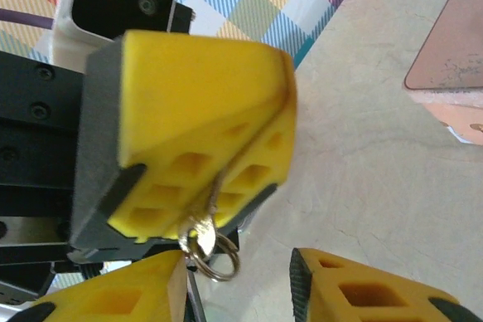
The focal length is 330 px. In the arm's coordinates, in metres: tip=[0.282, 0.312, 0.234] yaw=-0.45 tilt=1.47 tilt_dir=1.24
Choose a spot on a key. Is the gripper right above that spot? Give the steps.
Key: at (205, 225)
Where the gripper would land: (239, 266)
Gap right in the picture ≈ 0.005 m (measured parallel to the ground, though from here the point appears left of the landing spot)
Gap up in the picture ≈ 0.003 m
Picture right, in the arm's axes = (cos(yaw), sin(yaw)) = (cos(-0.45), sin(-0.45)) = (0.900, -0.435)
Picture up, in the arm's axes = (-sin(yaw), cos(yaw)) = (0.435, 0.900)
Move = gap right · picture right + gap up · picture up = 0.005 · (0.900, -0.435) + 0.003 · (0.435, 0.900) = (0.006, 0.001) m
New position = tip + move = (0.282, 0.312) + (0.006, 0.001) = (0.288, 0.313) m
Length of the move = √(0.006² + 0.001²) = 0.006 m
Lined up (within 0.02 m)? 0.006 < 0.02, so yes
